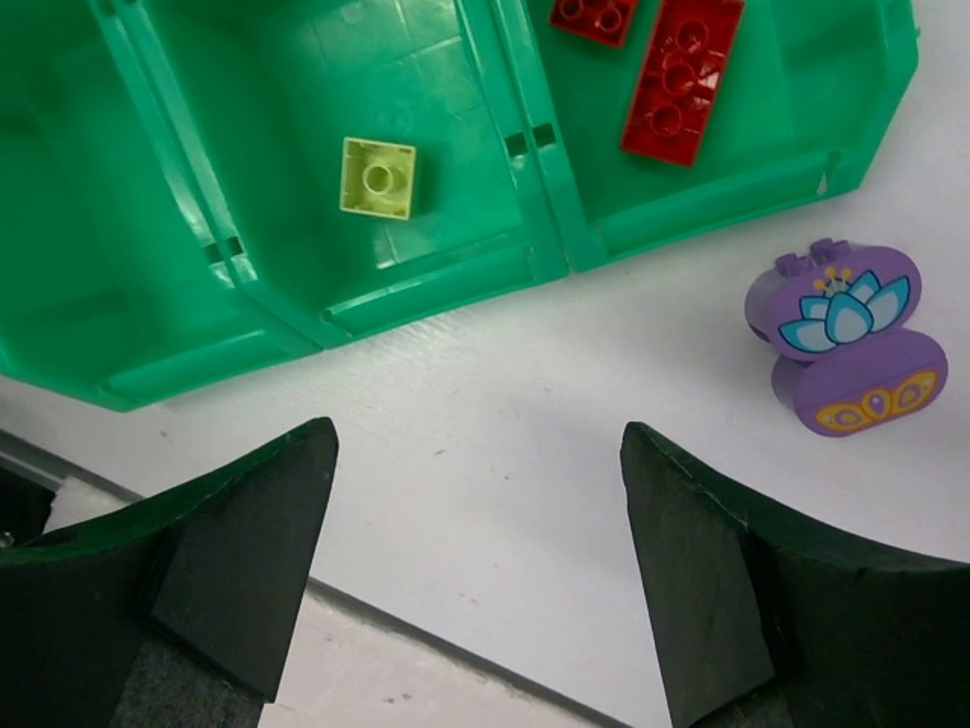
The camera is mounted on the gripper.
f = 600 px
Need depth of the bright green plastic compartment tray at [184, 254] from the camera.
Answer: 306 mm
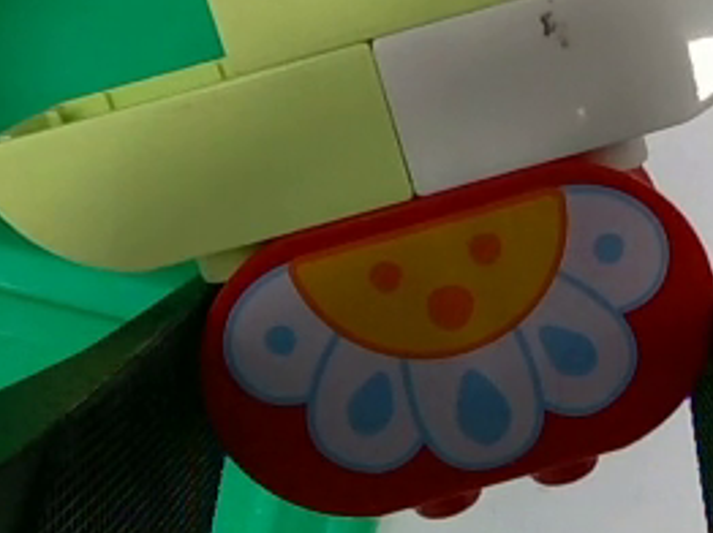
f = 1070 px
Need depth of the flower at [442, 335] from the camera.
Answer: 127 mm
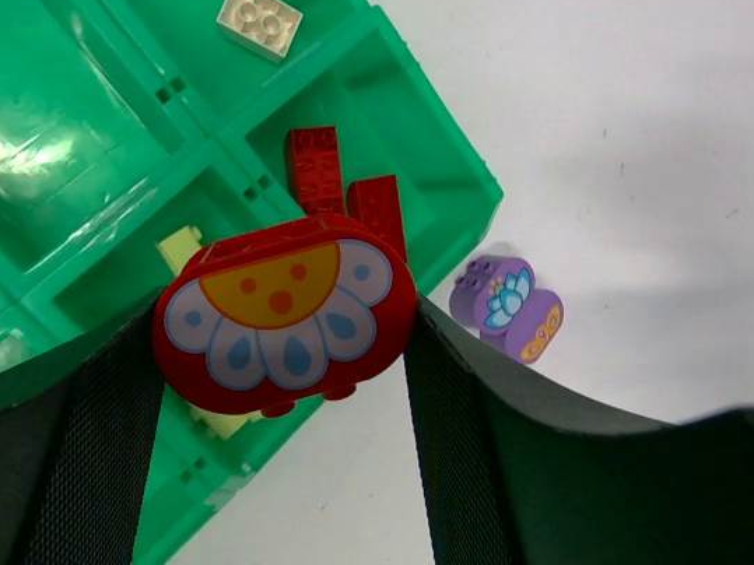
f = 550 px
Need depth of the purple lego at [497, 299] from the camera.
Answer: 400 mm
